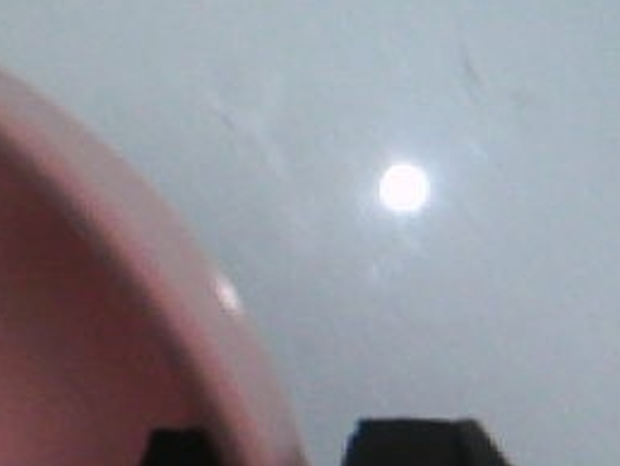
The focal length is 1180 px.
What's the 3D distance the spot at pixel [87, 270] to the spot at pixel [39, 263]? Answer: 0.6 centimeters
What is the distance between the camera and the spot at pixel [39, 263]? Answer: 14.3 centimeters
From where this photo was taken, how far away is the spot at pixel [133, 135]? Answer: 36.3 centimeters
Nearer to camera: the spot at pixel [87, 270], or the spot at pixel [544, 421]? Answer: the spot at pixel [87, 270]
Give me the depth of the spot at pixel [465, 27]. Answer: 37.5 centimeters
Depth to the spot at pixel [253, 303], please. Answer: 33.2 centimeters
